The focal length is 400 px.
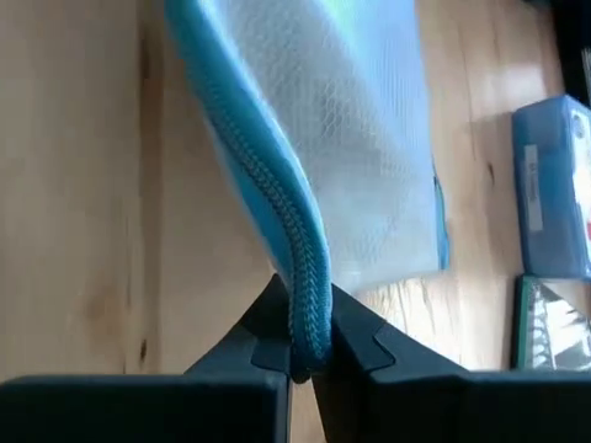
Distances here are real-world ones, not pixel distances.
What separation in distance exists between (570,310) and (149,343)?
1.306ft

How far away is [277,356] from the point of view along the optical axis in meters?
0.062

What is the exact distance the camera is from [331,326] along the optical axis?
0.250 feet

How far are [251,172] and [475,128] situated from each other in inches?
11.93

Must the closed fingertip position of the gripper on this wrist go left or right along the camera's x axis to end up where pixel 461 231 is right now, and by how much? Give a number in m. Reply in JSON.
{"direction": "right", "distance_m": 0.117}

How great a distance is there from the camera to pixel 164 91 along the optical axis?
6.26 inches

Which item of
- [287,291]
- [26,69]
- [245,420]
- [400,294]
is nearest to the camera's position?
[245,420]

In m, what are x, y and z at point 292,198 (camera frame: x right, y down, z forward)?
(-0.001, -0.004, 0.077)

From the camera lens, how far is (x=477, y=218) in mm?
315

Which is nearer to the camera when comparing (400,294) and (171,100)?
(171,100)

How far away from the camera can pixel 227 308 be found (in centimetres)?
16.8

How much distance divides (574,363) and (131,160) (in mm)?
429

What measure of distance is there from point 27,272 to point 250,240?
8.8 cm

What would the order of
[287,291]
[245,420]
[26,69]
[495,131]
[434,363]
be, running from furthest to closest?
[495,131] > [26,69] > [287,291] > [434,363] > [245,420]

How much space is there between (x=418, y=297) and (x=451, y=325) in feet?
0.138

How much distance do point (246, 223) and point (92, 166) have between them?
68 millimetres

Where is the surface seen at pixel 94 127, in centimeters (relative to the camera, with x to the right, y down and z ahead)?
(-7.4, -3.4, 14.0)

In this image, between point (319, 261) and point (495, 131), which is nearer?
point (319, 261)

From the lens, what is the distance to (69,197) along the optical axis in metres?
0.132

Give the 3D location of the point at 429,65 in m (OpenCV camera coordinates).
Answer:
(0.095, -0.112, 0.294)

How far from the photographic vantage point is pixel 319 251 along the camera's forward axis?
0.079 m

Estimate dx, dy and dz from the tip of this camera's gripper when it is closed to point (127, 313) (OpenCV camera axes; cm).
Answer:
(-6.3, 1.5, 3.1)

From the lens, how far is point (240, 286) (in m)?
0.173

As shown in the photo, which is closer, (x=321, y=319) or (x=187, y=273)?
(x=321, y=319)

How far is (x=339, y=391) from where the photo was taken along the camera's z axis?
7.3cm

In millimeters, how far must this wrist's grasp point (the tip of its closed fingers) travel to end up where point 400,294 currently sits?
150

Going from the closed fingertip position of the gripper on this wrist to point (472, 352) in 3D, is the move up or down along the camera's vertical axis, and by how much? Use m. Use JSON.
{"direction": "down", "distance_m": 0.073}
